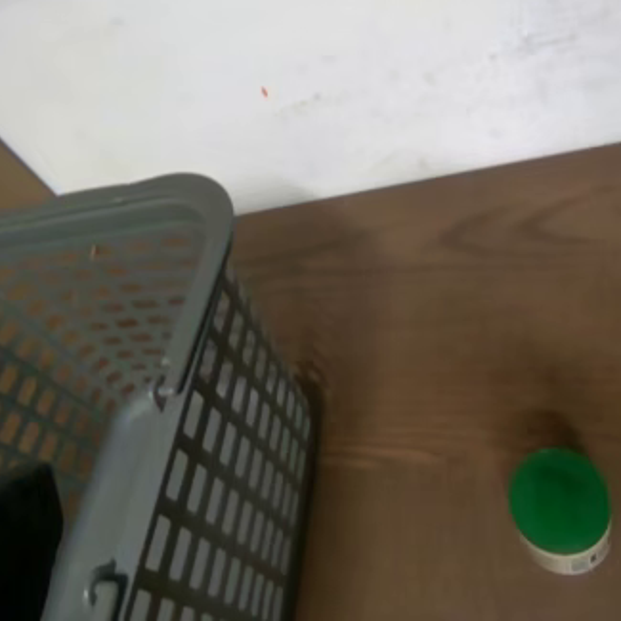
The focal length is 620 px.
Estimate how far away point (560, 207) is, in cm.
65.3
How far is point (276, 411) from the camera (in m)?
0.478
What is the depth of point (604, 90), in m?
0.631
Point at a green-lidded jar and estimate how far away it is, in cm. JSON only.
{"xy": [558, 488], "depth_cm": 41.7}
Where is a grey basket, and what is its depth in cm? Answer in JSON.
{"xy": [65, 346], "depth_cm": 57.8}
